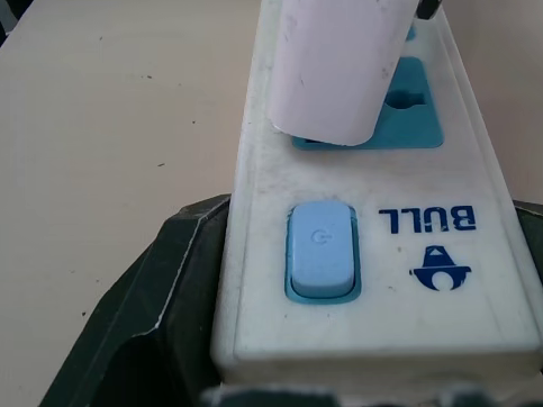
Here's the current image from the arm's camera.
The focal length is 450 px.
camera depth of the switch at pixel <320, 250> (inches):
3
